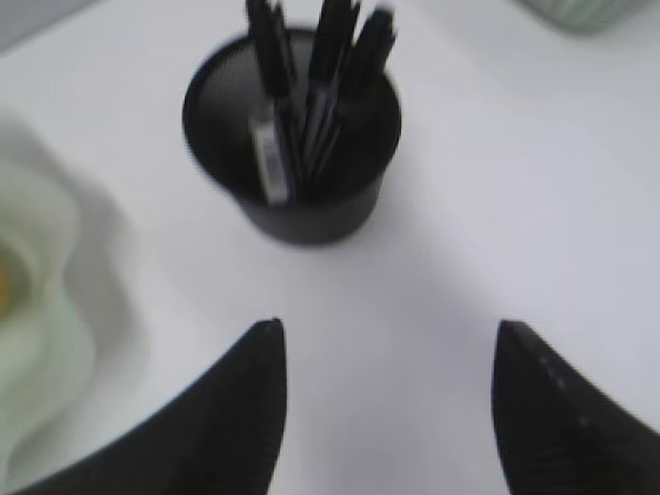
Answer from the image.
What vertical offset, in the gripper frame, lies between the pen holder @ (226, 87) and the gripper's approach axis?
[A] up 38 mm
[B] down 38 mm
A

In which lateral direction, left or right, does the pen holder @ (226, 87) sit relative to the gripper?
[A] left
[B] right
A

how much further does the gripper need to advance to be level with the pen holder @ (226, 87)
[A] 583 mm
[B] 216 mm
[C] 355 mm
[D] 131 mm
D

